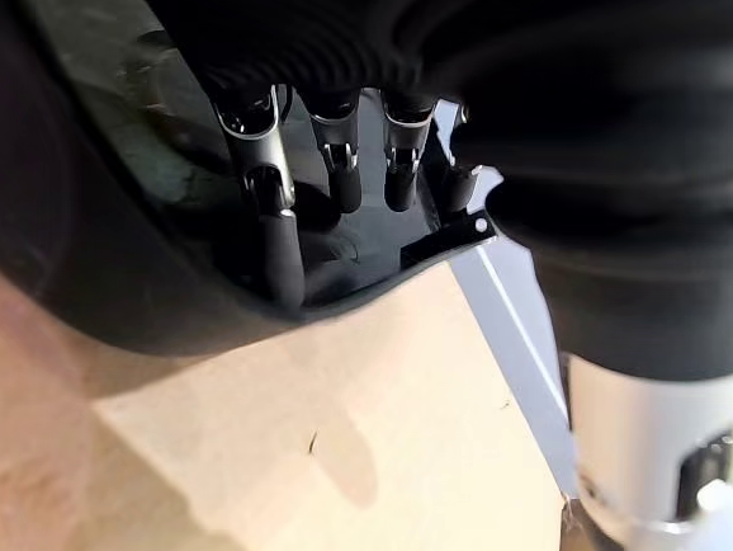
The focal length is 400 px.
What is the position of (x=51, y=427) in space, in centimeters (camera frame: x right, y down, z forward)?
(-9.0, 4.3, 11.2)

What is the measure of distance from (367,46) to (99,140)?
8.1cm

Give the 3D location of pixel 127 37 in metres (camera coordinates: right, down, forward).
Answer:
(-0.083, -0.082, 0.140)

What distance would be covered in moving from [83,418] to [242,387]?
50 millimetres

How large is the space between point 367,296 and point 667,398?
0.096 meters

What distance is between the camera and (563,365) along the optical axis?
0.096m

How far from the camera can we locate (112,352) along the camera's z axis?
0.127 m

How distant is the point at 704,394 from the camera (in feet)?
0.247

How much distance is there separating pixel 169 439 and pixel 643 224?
142 mm

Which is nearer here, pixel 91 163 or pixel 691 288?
pixel 691 288

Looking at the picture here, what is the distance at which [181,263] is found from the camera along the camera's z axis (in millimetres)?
116

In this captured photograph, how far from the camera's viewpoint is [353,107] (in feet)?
0.388

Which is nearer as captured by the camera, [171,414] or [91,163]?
[91,163]

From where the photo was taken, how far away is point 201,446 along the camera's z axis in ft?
0.442

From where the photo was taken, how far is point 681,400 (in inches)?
3.05

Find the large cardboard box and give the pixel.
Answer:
(372, 443)

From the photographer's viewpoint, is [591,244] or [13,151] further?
[13,151]

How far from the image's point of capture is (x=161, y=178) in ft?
0.423
